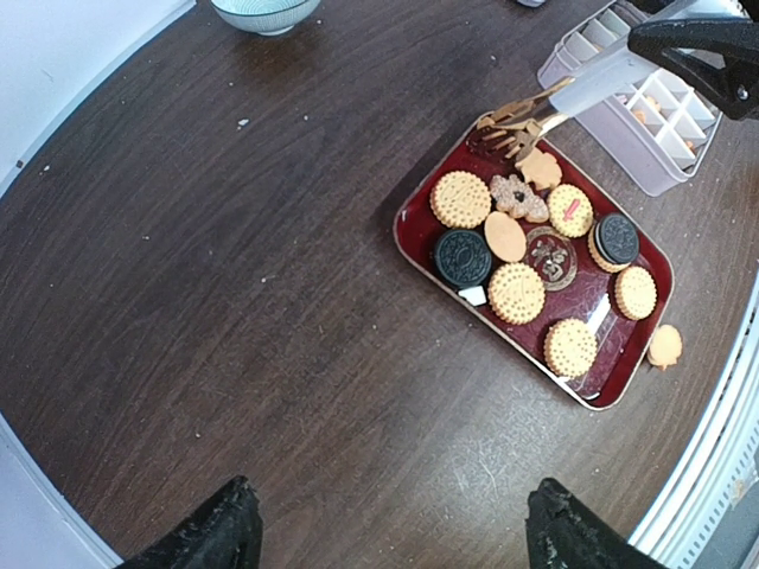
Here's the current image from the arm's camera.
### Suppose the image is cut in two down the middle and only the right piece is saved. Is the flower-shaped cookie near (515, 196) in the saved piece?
Yes

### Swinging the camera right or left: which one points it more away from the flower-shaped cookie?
Left

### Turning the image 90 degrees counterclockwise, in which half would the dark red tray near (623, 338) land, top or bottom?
Top

